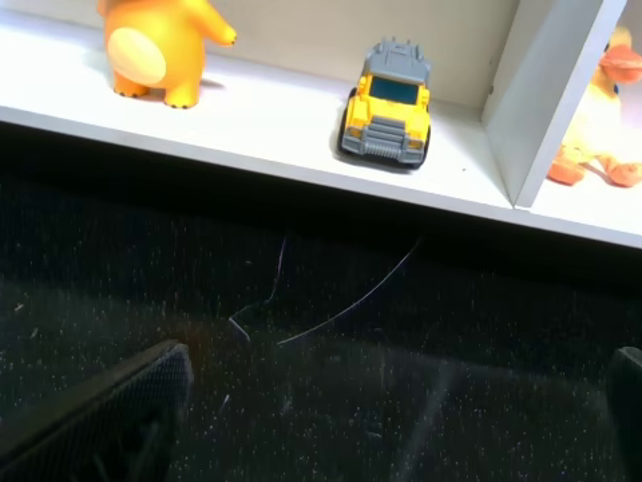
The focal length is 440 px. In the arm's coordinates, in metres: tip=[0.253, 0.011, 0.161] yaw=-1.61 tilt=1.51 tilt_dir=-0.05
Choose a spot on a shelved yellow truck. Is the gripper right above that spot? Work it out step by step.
Shelved yellow truck: pixel (387, 113)
Spot straight below the gripper: below the picture
Offset right in the picture ≈ -0.007 m
Offset up in the picture ≈ 0.217 m
Picture right, in the arm's axes = (cos(yaw), sin(yaw)) = (cos(-1.61), sin(-1.61)) = (-0.039, -0.999)
Picture up, in the arm's axes = (-sin(yaw), cos(yaw)) = (0.999, -0.039)
Move = offset right × picture right + offset up × picture up = -0.007 × (-0.039, -0.999) + 0.217 × (0.999, -0.039) = (0.217, -0.001) m
New position = tip + move = (0.253, 0.011) + (0.217, -0.001) = (0.470, 0.010) m
Distance to move = √(0.217² + (-0.001)²) = 0.217 m
Lined up (within 0.02 m)? 0.217 ≥ 0.02, so no
